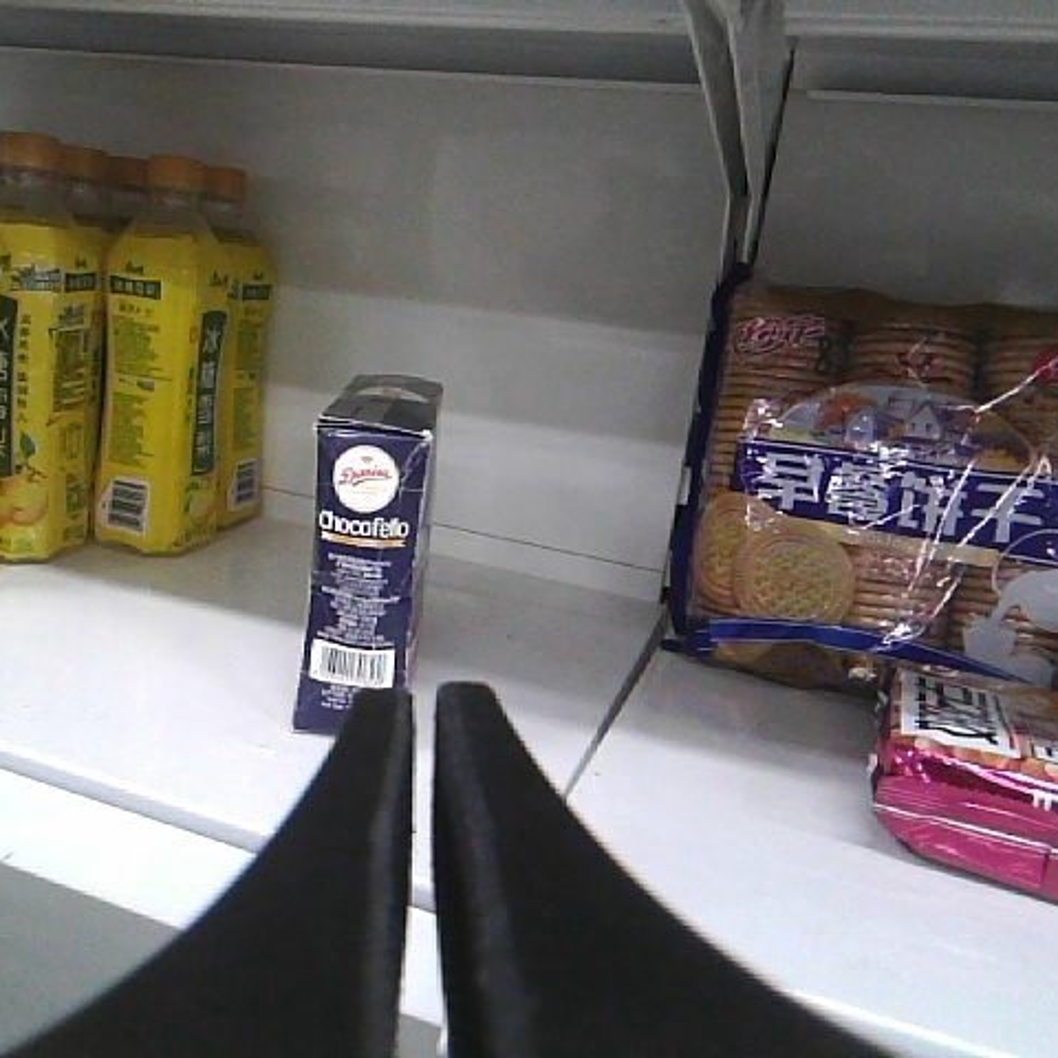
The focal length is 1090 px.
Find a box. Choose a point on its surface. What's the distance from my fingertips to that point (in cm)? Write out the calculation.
Where the fingertips would meet: at (419, 767), depth ≈ 12.0 cm
Box: at (378, 430), depth ≈ 38.3 cm
Forward = object depth − fingertip depth = 38.3 − 12.0 = 26.3 cm
Right of the fingertips ≈ -1.4 cm
Down from the fingertips ≈ -5.3 cm
Distance = √(forward² + right² + down²) = √(26.3² + (-1.4)² + (-5.3)²) = 26.9 cm
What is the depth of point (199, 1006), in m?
0.062
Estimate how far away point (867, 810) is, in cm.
38.9
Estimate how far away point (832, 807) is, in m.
0.389
